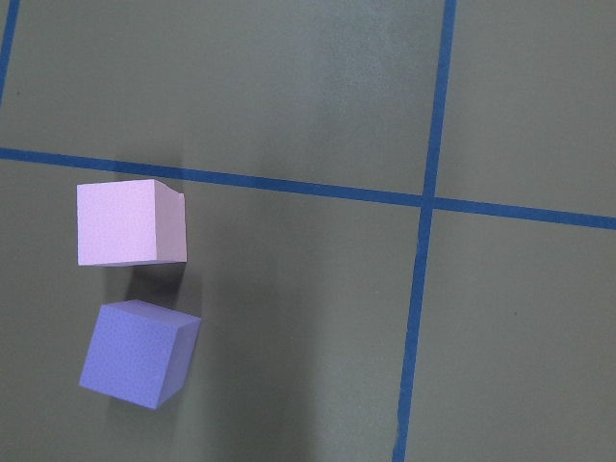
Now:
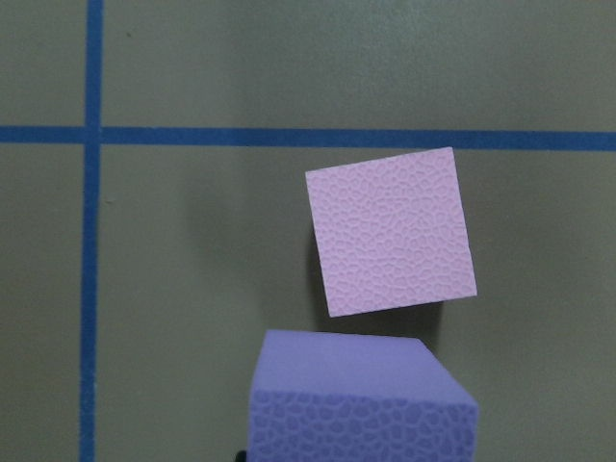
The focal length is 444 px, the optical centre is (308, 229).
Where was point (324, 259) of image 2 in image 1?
[80, 234]
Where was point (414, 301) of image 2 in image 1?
[123, 260]
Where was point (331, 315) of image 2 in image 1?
[79, 264]
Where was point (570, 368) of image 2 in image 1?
[252, 322]
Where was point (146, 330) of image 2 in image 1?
[2, 276]
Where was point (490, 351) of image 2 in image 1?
[207, 308]
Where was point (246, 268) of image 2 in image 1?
[68, 243]
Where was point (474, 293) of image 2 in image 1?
[154, 258]
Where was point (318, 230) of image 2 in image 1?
[79, 218]
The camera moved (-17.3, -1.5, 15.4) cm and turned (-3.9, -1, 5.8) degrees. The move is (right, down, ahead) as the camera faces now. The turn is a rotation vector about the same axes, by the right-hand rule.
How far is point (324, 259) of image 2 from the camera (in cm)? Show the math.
Same point in image 1: (80, 234)
Lens distortion: small
With the camera's turn undone = (80, 234) rotated by (3.9, 1, -5.8) degrees = (90, 226)
Disparity in x = 90 - 324 = -234 px
Pixels from centre = 90 - 308 = -218 px
Depth = (focal length × move right - pixels from centre × move ahead) / disparity = (444 × (-17.3) - (-218) × 15.4) / (-234) = (-7681.2 - (-3357.2)) / (-234) = -4324 / (-234) = 18.5 cm
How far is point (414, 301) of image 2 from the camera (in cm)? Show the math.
Same point in image 1: (123, 260)
Lens distortion: small
With the camera's turn undone = (123, 260) rotated by (3.9, 1, -5.8) degrees = (135, 248)
Disparity in x = 135 - 414 = -279 px
Pixels from centre = 135 - 308 = -173 px
Depth = (focal length × move right - pixels from centre × move ahead) / disparity = (444 × (-17.3) - (-173) × 15.4) / (-279) = (-7681.2 - (-2664.2)) / (-279) = -5017 / (-279) = 18.0 cm
